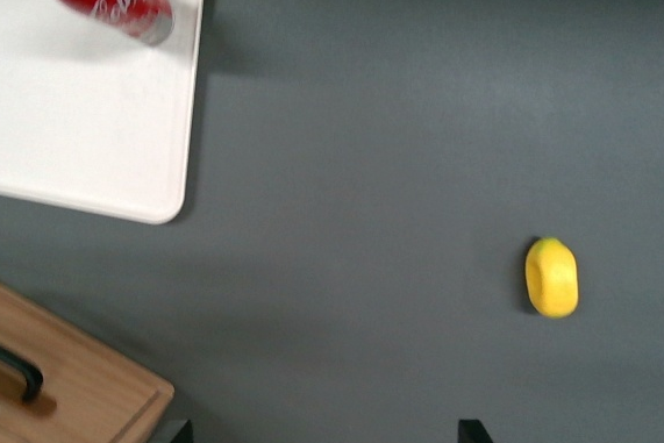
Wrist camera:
Input: If you stretched a string from the lemon located at (550, 271) straight to the bottle located at (142, 18), how long would it be?
Output: approx. 44.6 cm
Input: Where along the depth axis is the lemon, counting from the camera?
Output: approx. 44.5 cm
Input: How far should the jaws open to grab the lemon?
Output: approx. 5.0 cm
Input: Give me a length estimate for the lemon.
Output: approx. 8.2 cm
Input: how far away is the bottle from the camera in this shot
Output: approx. 39.0 cm
